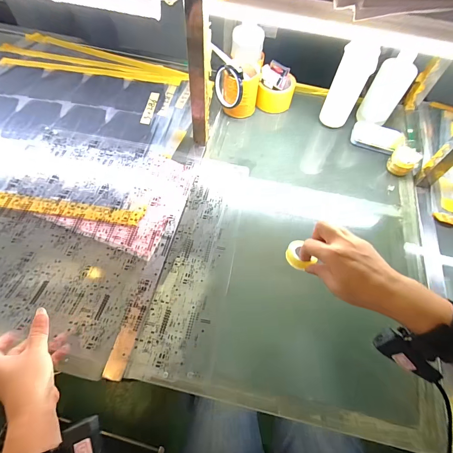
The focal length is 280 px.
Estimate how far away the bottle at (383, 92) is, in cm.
62.6
